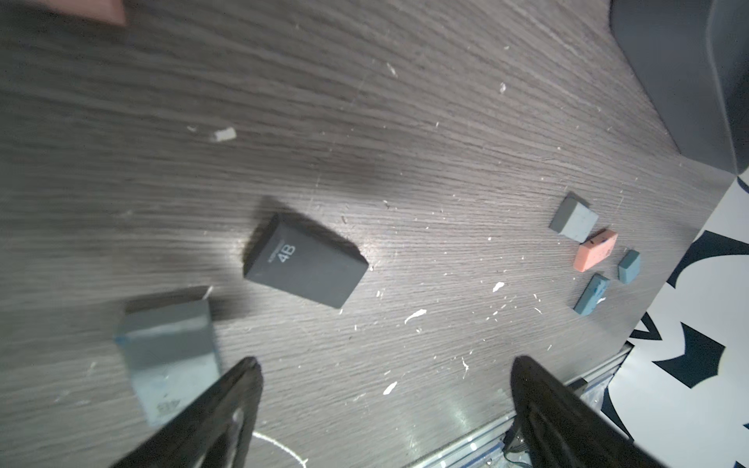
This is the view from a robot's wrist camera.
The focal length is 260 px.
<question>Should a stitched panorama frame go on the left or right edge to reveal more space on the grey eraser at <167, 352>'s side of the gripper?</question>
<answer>Left.</answer>
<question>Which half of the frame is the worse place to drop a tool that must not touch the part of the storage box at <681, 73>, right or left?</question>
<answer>Right.</answer>
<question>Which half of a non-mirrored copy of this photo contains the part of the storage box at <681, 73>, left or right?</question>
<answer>Right.</answer>
